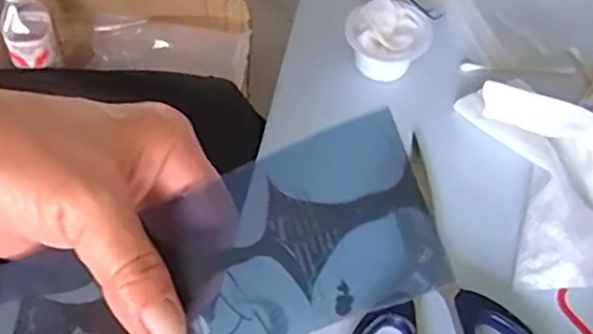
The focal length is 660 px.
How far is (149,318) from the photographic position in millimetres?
211

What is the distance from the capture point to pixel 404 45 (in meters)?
0.436

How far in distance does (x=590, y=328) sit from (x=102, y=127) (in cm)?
27.6

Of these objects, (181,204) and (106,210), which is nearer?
(106,210)

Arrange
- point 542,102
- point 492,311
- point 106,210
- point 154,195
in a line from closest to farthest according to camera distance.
point 106,210, point 154,195, point 492,311, point 542,102

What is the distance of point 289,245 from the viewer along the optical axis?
219 mm

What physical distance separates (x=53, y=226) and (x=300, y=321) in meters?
0.085

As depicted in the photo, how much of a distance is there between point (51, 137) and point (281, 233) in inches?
3.24

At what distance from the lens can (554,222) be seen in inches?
14.16

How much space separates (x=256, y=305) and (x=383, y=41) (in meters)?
0.260

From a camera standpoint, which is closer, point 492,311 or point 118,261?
point 118,261

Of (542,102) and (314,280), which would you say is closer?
(314,280)

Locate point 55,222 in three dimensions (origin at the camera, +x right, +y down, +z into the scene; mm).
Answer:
(-77, 18, 203)

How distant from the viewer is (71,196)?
0.199 m

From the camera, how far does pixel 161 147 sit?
0.230 m

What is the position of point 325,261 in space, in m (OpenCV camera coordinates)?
(0.009, 0.031, 0.215)

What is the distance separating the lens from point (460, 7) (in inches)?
18.84

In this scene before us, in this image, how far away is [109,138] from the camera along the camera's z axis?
217 mm

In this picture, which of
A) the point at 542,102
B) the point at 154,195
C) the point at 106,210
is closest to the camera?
the point at 106,210

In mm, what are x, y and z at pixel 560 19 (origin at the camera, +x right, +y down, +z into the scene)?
(182, -102, 479)

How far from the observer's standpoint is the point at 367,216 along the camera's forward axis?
0.213 m

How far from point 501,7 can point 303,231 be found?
0.326 metres
